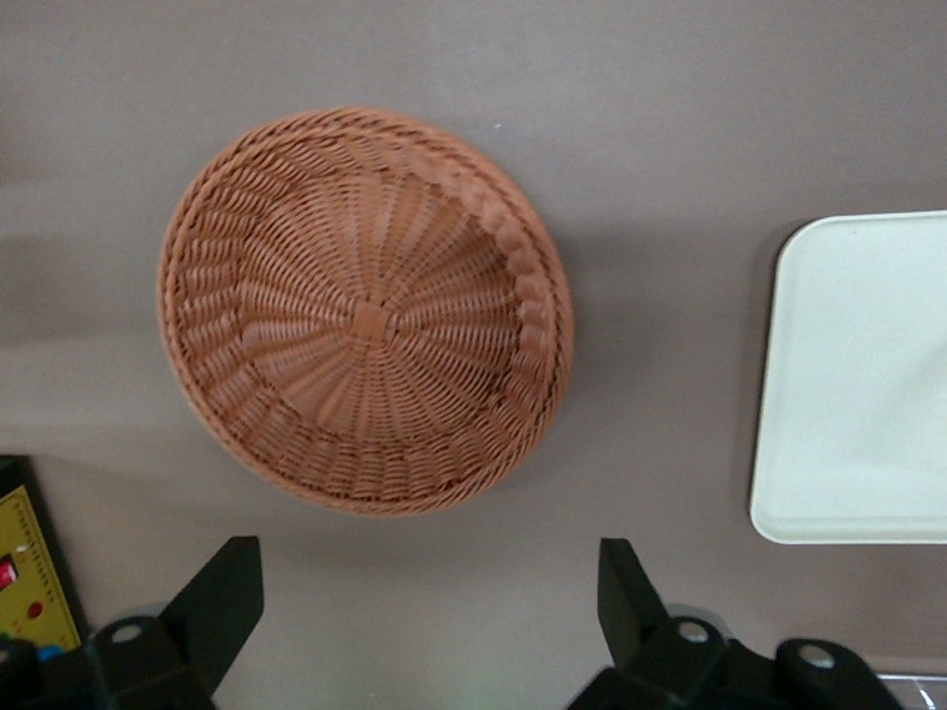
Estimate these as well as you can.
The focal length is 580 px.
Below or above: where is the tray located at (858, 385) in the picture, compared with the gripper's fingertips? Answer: above
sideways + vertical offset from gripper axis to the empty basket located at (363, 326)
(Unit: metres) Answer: left by 0.073, then up by 0.034
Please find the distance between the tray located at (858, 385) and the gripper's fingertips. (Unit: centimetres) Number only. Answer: 40.4
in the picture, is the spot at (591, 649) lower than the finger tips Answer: yes
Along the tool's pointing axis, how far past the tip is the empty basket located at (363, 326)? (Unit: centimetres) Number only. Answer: 28.4
